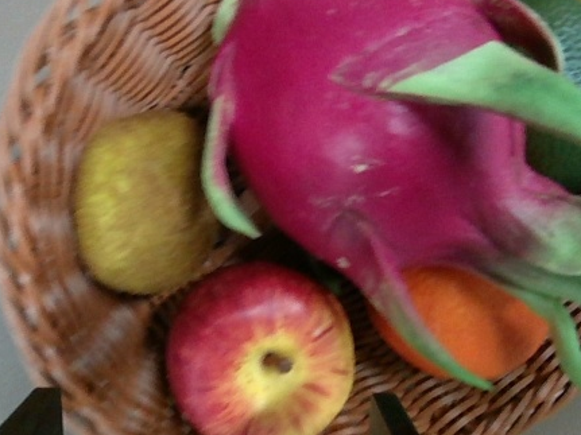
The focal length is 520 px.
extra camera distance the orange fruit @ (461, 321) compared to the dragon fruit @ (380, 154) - 5.1 centimeters
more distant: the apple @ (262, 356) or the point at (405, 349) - the point at (405, 349)
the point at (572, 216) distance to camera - 15.8 centimeters
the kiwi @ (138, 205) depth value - 17.5 centimeters
